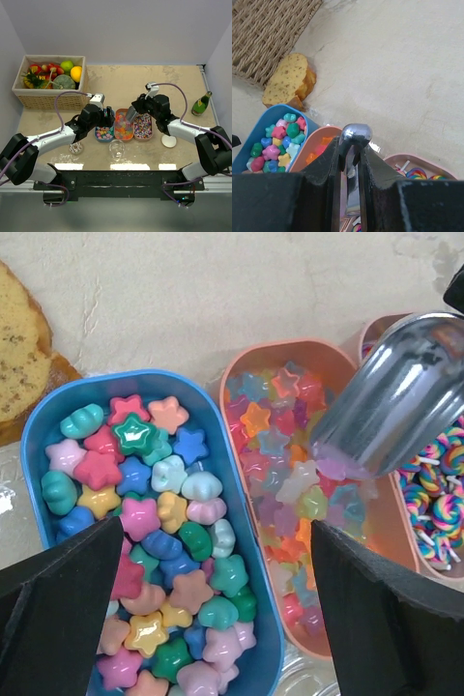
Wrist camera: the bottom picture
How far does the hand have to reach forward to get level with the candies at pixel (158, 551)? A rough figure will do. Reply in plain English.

Approximately 22 millimeters.

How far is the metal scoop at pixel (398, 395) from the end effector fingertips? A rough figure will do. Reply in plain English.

119 millimeters.

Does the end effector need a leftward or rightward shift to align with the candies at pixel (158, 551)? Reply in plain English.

Left, no doubt.

